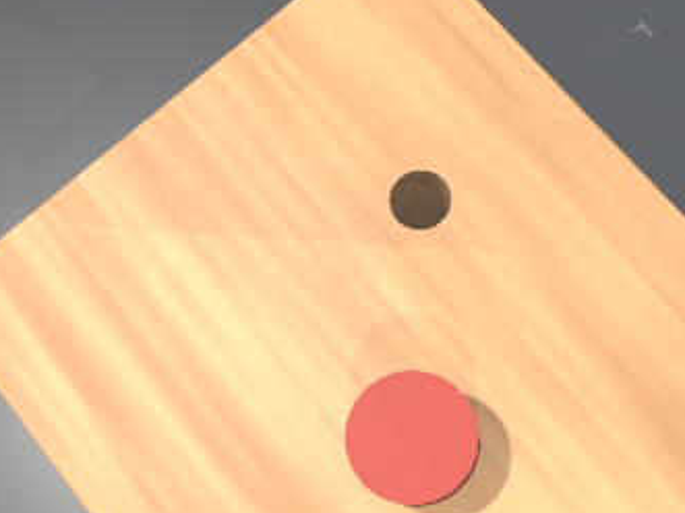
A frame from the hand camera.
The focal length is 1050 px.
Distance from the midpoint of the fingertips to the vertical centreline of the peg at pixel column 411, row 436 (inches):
1.1
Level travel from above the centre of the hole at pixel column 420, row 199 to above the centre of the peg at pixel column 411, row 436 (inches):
1.9
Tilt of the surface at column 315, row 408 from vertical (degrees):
90
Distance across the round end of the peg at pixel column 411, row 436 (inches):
0.9
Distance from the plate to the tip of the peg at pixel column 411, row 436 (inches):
0.5
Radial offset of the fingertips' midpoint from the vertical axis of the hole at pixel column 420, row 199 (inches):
3.0
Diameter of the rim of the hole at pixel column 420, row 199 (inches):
0.5
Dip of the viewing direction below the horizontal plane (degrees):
73
